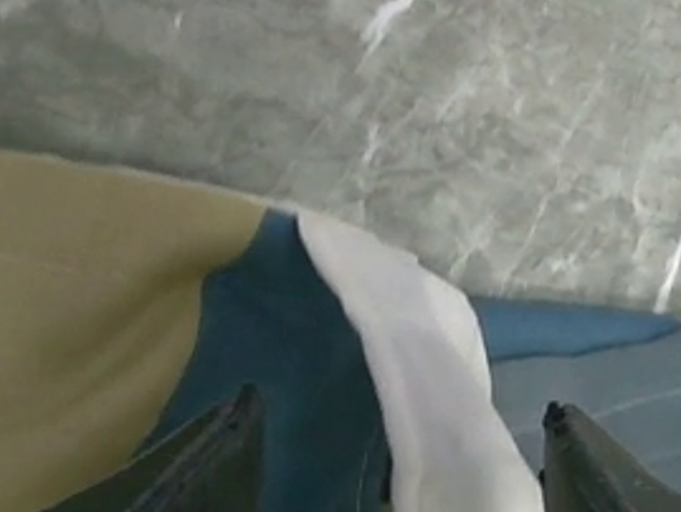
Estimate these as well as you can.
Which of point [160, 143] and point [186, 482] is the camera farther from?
Point [160, 143].
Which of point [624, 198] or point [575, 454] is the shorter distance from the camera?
Point [575, 454].
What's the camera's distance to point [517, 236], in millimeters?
Approximately 294 mm.
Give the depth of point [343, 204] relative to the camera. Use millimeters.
Approximately 262 mm.
